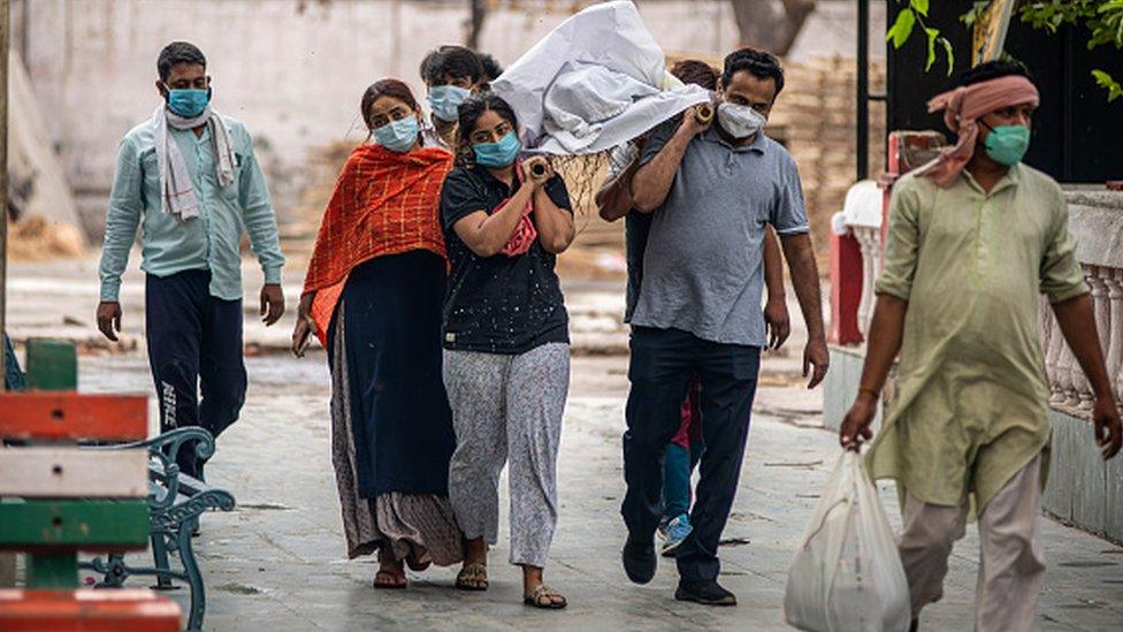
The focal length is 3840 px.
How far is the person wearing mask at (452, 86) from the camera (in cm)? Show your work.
Opposite edges: (445, 44), (451, 149)
Real span ≈ 36.1 cm
Apparent span = √((451 - 445)² + (149 - 44)²) = 105 px
Distance = focal length × real span / apparent span = 3840 × 36.1 / 105 = 1320.2 cm
